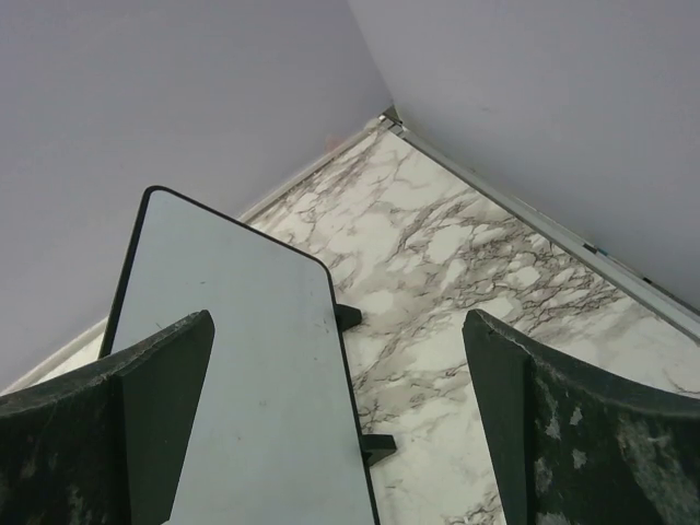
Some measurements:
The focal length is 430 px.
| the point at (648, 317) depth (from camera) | 338 mm |
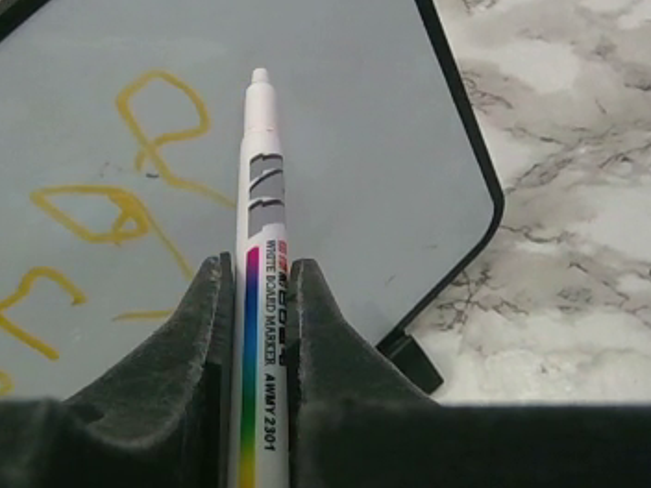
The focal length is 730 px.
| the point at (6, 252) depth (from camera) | 183 mm |
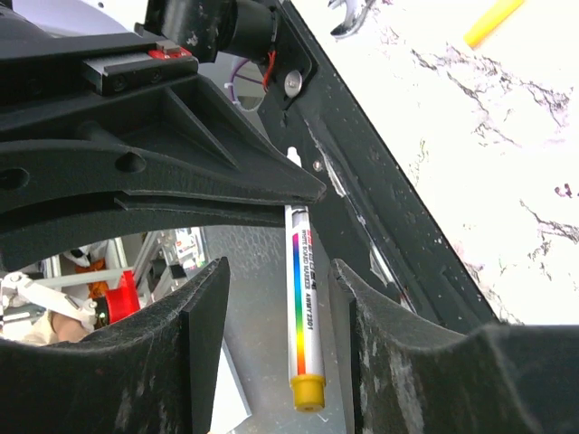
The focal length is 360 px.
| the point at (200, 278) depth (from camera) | 120 mm |
